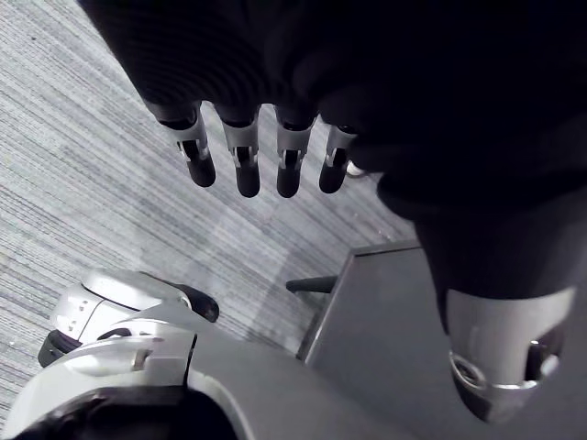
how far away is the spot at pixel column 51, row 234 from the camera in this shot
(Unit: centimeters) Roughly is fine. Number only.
45

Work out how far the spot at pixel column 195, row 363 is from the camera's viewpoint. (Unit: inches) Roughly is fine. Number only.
4

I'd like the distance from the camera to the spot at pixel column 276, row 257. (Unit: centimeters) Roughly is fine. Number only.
63

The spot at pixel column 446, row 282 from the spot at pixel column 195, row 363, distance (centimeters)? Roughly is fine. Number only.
10

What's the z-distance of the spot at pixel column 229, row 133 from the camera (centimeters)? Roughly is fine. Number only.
14

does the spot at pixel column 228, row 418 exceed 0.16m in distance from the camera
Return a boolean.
false

